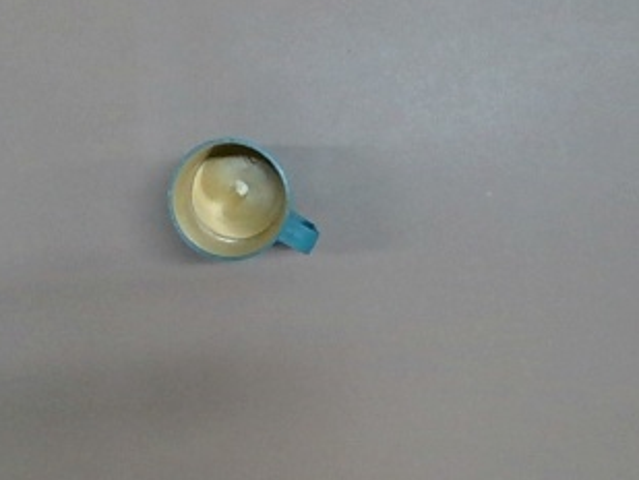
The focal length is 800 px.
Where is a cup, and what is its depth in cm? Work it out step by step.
Pixel: (230, 199)
Edge pixels: (168, 204), (290, 194)
Size in the image = √((290 - 168)² + (204 - 194)²) = 122 px
Actual size ≈ 9.2 cm
Distance from the camera = focal length × actual size / size in the image = 800 × 9.2 / 122 = 60.3 cm
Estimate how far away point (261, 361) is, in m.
0.639
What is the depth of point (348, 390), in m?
0.639
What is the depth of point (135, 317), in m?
0.639
